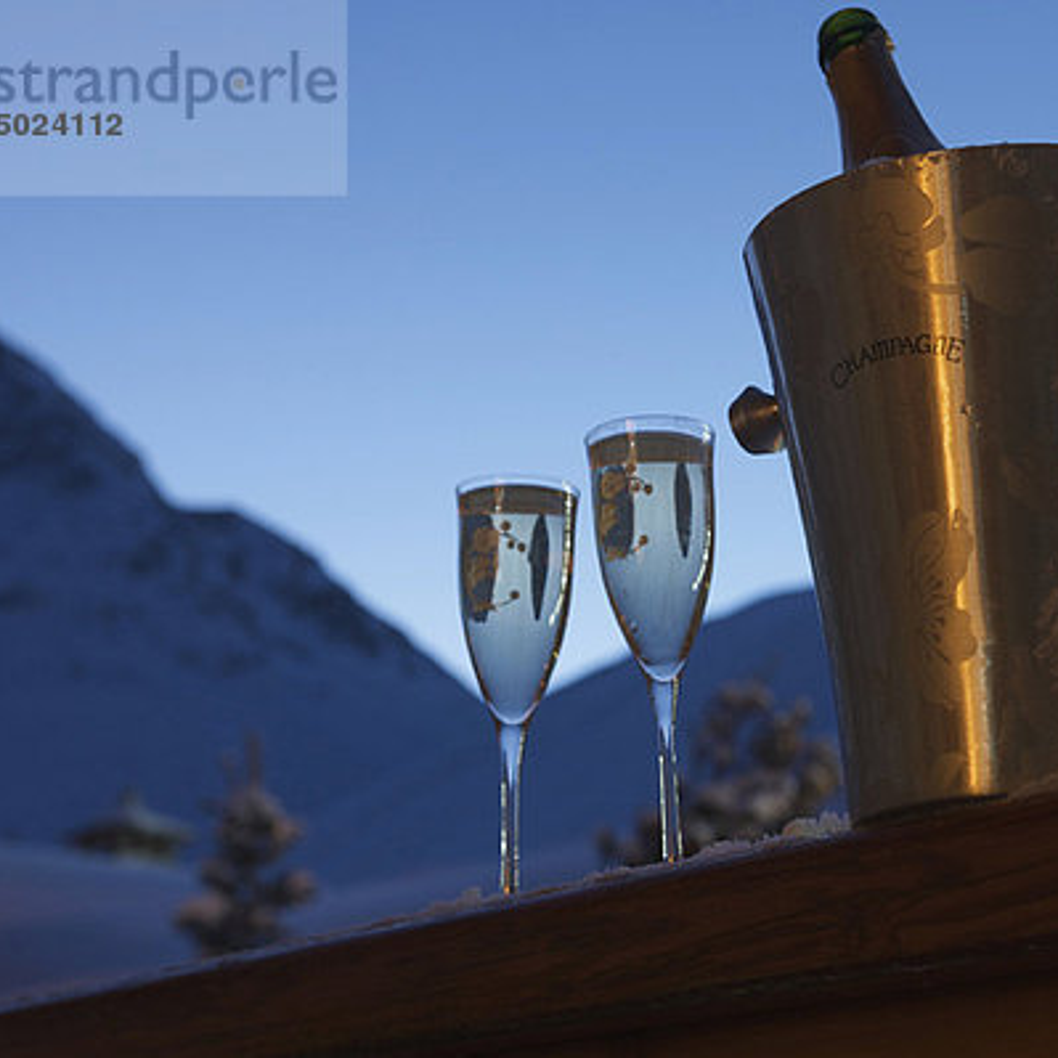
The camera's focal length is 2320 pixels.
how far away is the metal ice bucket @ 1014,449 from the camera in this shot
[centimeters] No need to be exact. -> 77 cm
